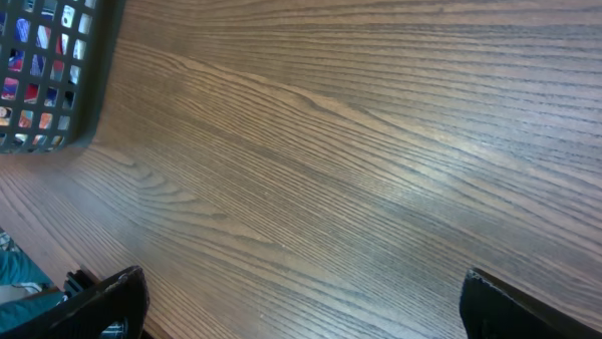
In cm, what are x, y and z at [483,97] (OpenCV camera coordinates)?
(15.0, -5.9, 26.5)

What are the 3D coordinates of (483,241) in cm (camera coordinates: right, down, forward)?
(14.7, 5.8, 26.1)

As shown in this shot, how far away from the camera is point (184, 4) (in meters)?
0.434

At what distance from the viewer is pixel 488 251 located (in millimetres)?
259

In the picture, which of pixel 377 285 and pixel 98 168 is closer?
pixel 377 285

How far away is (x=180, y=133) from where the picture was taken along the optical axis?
42.7 cm

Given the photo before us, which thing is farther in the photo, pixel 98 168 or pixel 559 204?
pixel 98 168

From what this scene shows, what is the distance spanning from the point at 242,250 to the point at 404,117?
0.227 meters

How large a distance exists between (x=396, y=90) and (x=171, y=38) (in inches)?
12.70

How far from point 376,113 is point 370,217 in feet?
0.319

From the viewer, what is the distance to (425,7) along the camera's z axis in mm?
288

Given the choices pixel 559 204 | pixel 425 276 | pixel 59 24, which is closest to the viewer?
pixel 559 204

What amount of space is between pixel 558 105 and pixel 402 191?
0.132 metres

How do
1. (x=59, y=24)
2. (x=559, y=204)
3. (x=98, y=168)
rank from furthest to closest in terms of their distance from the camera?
(x=98, y=168)
(x=59, y=24)
(x=559, y=204)

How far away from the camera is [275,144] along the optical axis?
0.357 m

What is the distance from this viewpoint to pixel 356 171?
1.027ft

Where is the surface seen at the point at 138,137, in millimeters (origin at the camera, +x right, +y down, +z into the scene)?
(-233, -46, 466)

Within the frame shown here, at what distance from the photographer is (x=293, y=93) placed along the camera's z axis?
349 millimetres

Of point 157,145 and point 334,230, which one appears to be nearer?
point 334,230

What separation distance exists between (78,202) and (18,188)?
213 mm

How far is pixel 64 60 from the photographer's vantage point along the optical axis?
0.447 metres

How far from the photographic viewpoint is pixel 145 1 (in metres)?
0.472

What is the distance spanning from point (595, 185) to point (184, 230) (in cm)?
41.2
